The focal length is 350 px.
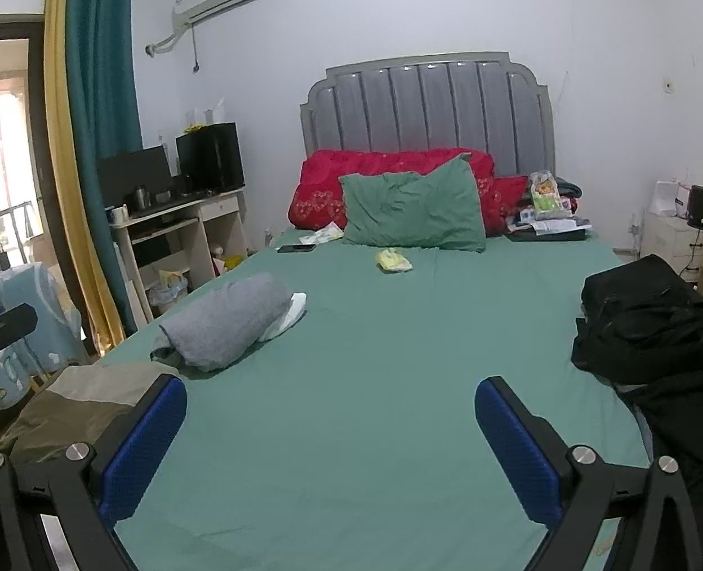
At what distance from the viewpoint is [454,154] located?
1.553m

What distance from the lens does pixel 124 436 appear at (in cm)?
7.0

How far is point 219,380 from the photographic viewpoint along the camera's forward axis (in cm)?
66.7

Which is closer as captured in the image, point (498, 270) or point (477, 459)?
point (477, 459)

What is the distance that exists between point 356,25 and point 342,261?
4.907ft

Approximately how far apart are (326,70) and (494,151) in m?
1.095

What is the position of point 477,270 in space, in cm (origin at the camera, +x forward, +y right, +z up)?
(105.6, 40.4, 4.8)

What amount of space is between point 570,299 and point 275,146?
6.305ft

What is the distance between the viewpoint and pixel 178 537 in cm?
32.3

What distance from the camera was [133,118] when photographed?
168.7 cm

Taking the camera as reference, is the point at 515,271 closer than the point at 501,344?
No

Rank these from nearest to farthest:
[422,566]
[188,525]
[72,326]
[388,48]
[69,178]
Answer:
[422,566]
[188,525]
[72,326]
[69,178]
[388,48]

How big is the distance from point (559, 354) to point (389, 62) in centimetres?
178.6

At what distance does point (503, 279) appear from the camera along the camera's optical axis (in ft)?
3.185

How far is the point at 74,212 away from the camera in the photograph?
131.4 centimetres

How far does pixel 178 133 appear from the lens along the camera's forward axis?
7.100 feet

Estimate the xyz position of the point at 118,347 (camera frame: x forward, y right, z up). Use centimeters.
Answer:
(78.5, -63.5, -17.4)

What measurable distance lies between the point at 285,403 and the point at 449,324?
411 mm

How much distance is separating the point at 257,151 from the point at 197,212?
0.598 m

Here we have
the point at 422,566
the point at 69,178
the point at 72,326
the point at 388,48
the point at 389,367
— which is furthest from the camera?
the point at 388,48

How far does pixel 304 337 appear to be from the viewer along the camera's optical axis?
2.635 ft

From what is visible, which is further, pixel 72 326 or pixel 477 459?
pixel 72 326

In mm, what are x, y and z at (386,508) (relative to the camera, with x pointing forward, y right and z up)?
(370, 48, -279)
